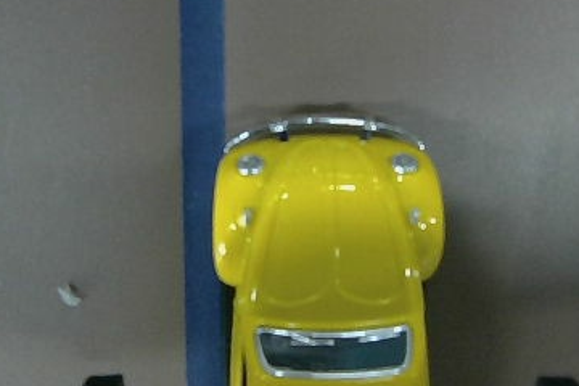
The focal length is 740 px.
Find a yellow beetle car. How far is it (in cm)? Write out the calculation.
Pixel: (330, 230)
Endpoints: (234, 316), (423, 316)
Size in pixels = 423 - 234 = 189 px
Physical size ≈ 3.7 cm
Distance from the camera = focal length × physical size / size in pixels = 740 × 3.7 / 189 = 14.5 cm
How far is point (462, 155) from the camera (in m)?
0.17
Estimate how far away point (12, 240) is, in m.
0.18
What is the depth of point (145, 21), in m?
0.17
